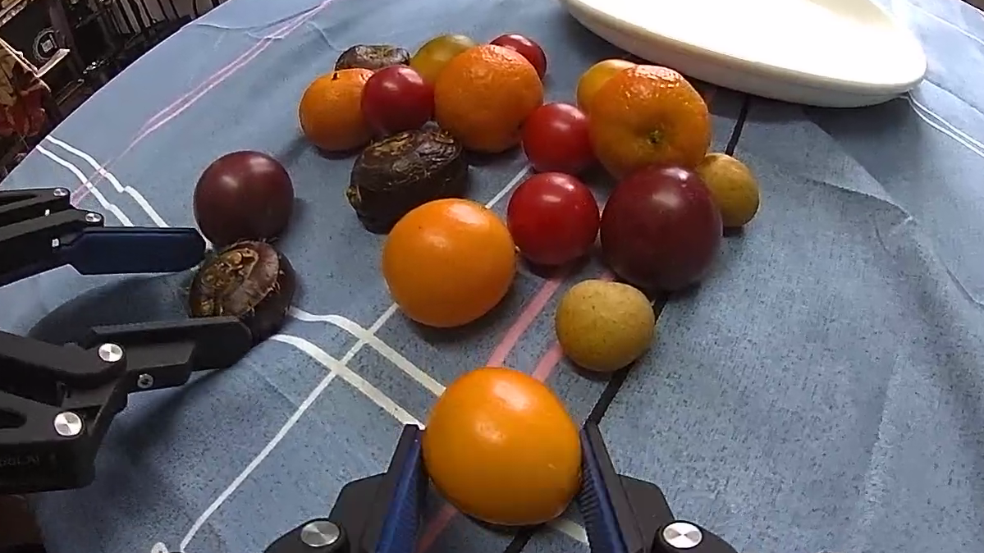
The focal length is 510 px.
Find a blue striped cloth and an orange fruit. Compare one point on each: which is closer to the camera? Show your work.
Blue striped cloth: at (911, 377), depth ~ 12.7 cm
Orange fruit: at (502, 445), depth ~ 10.2 cm
Comparison: 10.2 < 12.7
Closer to the camera: orange fruit
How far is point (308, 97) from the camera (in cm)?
20.3
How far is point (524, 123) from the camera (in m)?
0.19
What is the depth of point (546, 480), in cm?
10.3
